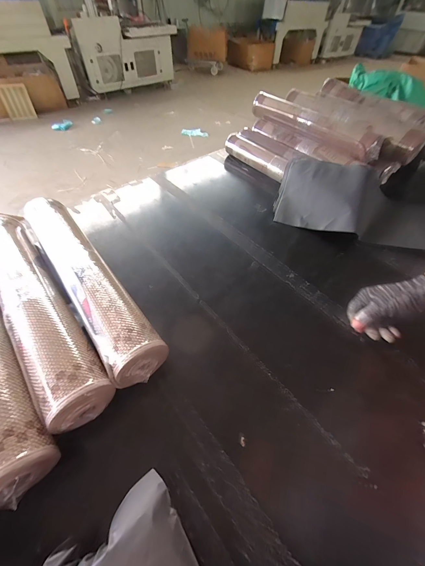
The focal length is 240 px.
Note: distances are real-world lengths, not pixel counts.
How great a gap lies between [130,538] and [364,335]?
472 mm

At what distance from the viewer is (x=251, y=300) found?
52.1cm

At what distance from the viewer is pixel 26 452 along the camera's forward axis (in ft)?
0.941

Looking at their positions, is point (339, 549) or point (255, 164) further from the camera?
point (255, 164)

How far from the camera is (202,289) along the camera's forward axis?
524mm

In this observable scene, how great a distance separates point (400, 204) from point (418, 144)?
0.575 feet

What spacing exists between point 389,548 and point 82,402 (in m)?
0.433

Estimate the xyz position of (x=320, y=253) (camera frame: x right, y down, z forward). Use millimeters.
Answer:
(285, -77, 630)

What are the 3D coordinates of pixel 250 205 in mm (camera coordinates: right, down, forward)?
(119, -243, 746)

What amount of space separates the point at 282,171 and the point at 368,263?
0.411m

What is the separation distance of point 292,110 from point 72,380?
1.084 meters

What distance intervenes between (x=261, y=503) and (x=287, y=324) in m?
0.287

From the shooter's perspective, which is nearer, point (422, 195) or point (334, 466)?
point (334, 466)

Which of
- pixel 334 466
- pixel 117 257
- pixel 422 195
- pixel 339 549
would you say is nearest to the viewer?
pixel 339 549

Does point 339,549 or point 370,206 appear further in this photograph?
point 370,206

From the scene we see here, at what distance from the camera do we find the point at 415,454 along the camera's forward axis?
14.12 inches

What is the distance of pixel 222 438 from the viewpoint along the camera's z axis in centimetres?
36.5

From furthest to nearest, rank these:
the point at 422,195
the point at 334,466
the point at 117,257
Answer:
the point at 422,195
the point at 117,257
the point at 334,466

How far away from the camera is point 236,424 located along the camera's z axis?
1.237ft

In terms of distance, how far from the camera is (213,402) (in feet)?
1.310

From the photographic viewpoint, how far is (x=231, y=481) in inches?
13.19

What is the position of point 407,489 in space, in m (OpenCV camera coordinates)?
(0.271, 0.286, 0.331)

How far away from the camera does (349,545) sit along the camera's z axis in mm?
302
